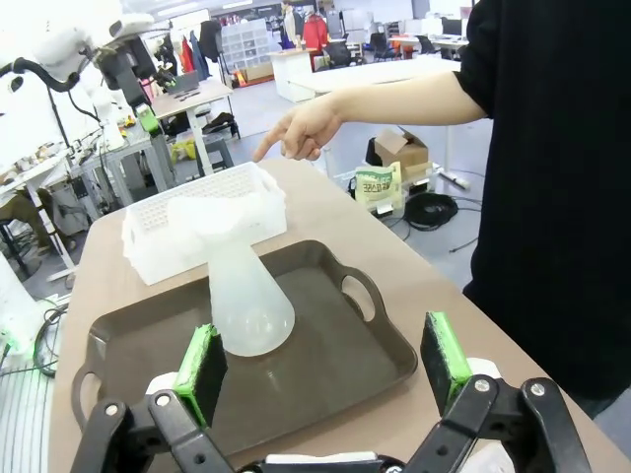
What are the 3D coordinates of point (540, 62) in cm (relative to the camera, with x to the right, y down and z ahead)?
(24.1, -19.7, 29.4)

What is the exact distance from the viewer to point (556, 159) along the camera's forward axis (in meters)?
0.313

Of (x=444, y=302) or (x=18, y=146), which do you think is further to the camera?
(x=18, y=146)

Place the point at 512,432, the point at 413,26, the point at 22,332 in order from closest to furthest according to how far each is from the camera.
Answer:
the point at 512,432, the point at 22,332, the point at 413,26

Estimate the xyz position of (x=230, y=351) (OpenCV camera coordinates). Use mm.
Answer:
(-105, 129, 416)

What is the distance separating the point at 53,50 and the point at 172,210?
0.368 metres

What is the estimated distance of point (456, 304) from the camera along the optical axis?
1.434ft

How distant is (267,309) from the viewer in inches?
15.63

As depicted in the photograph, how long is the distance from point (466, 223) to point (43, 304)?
212.1 centimetres

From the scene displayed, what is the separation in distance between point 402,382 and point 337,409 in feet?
0.255

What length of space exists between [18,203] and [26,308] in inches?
81.94

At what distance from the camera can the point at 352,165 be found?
3.088 m

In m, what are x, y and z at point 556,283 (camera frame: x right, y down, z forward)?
(0.288, 0.045, 0.359)

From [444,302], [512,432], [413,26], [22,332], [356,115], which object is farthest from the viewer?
[413,26]

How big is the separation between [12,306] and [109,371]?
0.468 m

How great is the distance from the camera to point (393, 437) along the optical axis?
0.311 m

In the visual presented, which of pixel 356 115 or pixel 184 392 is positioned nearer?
pixel 184 392

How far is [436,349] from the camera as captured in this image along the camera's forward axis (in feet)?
0.360

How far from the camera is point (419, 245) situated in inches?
75.90

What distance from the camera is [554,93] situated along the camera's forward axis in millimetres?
289

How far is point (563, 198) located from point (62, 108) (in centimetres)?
316.4

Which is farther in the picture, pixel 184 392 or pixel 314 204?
pixel 314 204

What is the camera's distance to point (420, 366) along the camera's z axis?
37.5cm
